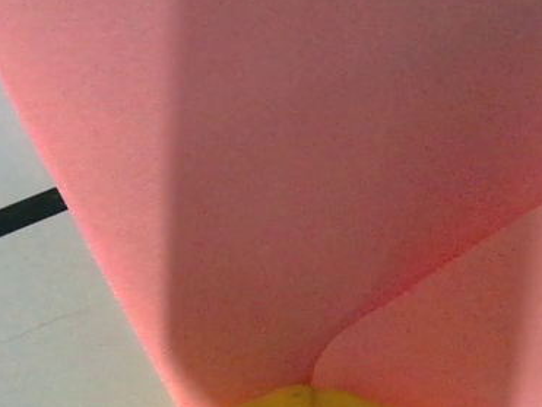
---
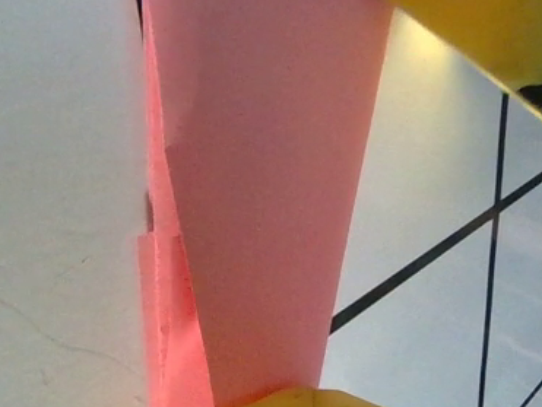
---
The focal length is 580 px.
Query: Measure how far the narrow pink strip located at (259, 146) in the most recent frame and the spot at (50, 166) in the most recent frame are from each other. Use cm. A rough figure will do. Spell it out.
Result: three centimetres
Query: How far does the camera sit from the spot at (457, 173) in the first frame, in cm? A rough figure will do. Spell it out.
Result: ten centimetres
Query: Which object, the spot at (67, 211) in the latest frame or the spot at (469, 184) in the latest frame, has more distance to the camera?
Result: the spot at (469, 184) in the latest frame
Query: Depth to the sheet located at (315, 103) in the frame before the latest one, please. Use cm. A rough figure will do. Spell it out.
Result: ten centimetres
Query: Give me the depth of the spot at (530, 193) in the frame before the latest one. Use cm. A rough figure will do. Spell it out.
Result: ten centimetres
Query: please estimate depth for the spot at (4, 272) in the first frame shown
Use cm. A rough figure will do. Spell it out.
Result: nine centimetres
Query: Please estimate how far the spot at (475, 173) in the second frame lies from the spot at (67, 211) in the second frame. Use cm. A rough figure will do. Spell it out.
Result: eleven centimetres
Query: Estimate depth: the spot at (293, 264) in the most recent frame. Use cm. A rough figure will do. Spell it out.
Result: ten centimetres
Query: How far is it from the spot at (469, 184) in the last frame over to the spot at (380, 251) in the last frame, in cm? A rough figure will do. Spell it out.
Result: four centimetres
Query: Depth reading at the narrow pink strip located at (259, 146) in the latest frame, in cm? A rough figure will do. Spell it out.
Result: nine centimetres
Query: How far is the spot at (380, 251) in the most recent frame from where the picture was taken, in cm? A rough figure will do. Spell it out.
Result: twelve centimetres
